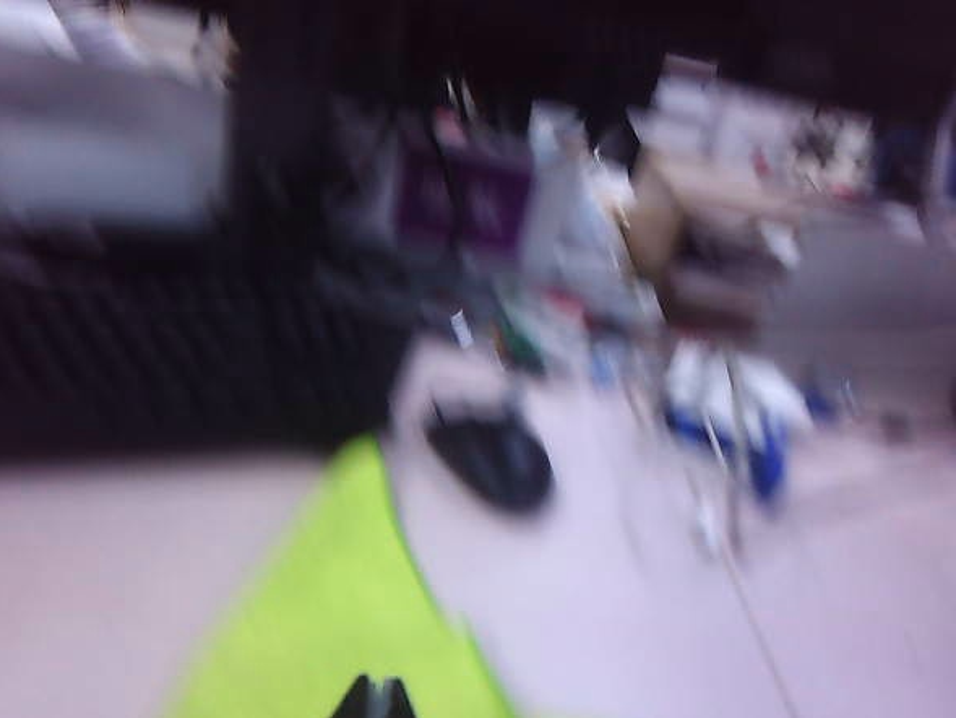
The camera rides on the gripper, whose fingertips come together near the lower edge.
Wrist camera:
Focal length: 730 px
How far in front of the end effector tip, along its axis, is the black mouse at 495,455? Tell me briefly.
Approximately 0.319 meters.

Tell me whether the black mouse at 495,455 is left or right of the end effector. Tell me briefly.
For the black mouse at 495,455, it's right.

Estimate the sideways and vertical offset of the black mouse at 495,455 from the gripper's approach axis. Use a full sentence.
It's 0.034 meters right and 0.178 meters down in the gripper's frame.

